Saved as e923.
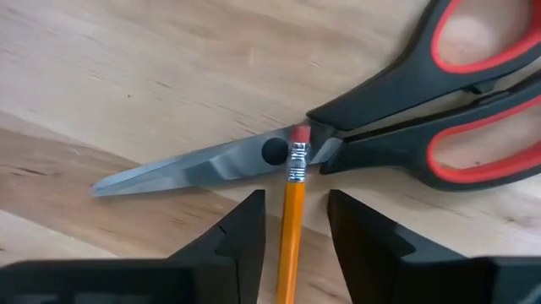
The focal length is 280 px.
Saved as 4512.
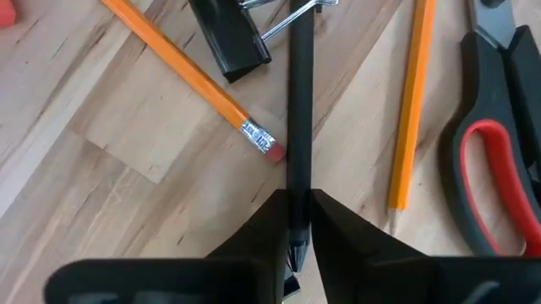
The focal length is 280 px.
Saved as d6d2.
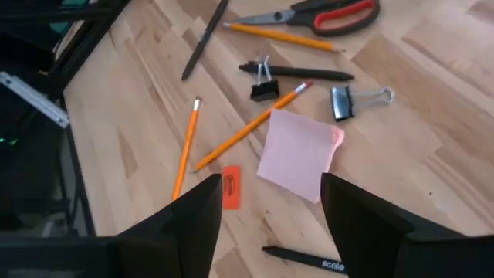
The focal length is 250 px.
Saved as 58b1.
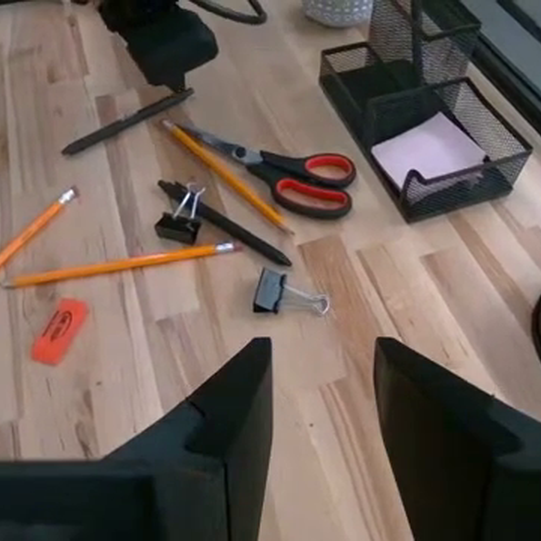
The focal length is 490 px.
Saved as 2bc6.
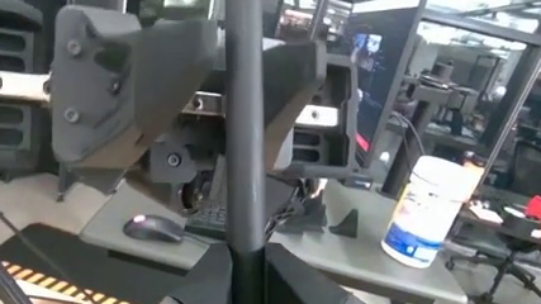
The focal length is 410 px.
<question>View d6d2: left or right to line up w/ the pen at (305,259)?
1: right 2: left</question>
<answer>1</answer>
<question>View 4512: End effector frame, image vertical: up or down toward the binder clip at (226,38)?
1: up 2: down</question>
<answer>1</answer>
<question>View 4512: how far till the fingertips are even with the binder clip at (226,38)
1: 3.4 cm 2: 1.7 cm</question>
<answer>2</answer>
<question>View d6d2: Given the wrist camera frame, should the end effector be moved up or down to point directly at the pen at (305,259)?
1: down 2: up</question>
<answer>1</answer>
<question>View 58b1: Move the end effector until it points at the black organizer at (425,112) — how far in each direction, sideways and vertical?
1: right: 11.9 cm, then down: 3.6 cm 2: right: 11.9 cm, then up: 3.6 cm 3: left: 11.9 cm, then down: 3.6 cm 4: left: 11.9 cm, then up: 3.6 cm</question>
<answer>2</answer>
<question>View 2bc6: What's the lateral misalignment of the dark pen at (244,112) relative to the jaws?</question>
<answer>left: 0.3 cm</answer>
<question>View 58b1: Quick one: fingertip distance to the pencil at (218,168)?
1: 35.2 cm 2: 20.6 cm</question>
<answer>1</answer>
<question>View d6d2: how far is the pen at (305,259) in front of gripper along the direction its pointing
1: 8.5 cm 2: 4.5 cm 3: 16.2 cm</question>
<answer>1</answer>
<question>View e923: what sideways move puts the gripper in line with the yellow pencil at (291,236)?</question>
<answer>left: 0.4 cm</answer>
